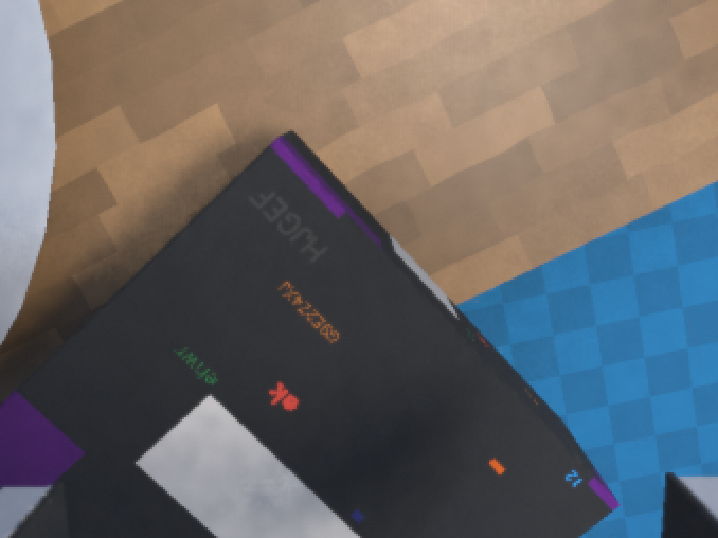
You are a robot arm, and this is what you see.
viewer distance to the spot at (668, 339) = 24.0cm
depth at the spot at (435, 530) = 19.0cm
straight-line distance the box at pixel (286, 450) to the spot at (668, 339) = 13.0cm
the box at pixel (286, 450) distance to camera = 18.4cm
